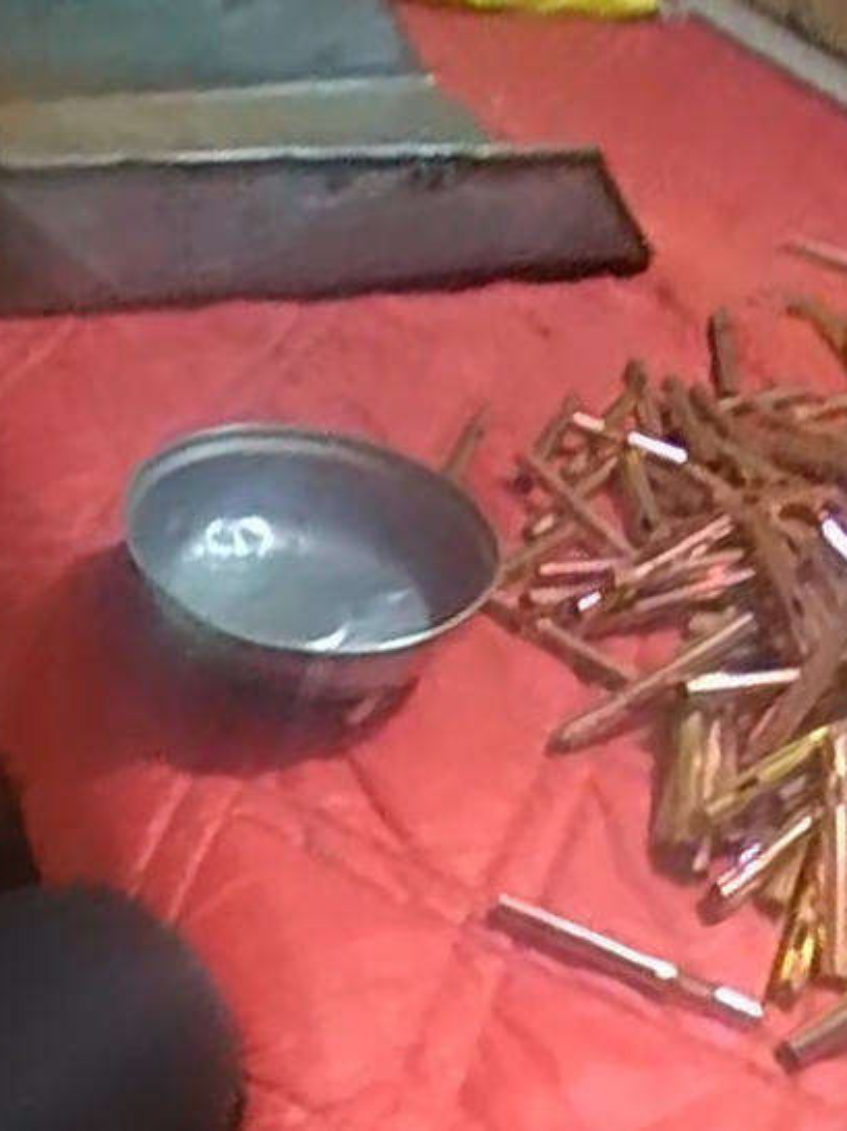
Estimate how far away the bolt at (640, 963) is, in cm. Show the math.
Opposite edges: (490, 907), (763, 1020)
Actual size ≈ 9.4 cm
Apparent size = √((763 − 490)² + (1020 − 907)²) = 295 px
Focal length ≈ 1580 px
Depth = focal length × actual size ÷ apparent size = 1580 × 9.4 ÷ 295 = 50.3 cm
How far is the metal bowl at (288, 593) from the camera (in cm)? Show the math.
Opposite edges: (130, 567), (500, 567)
Actual size ≈ 14.3 cm
Apparent size = 500 − 130 = 370 px
Depth = focal length × actual size ÷ apparent size = 1580 × 14.3 ÷ 370 = 61.1 cm
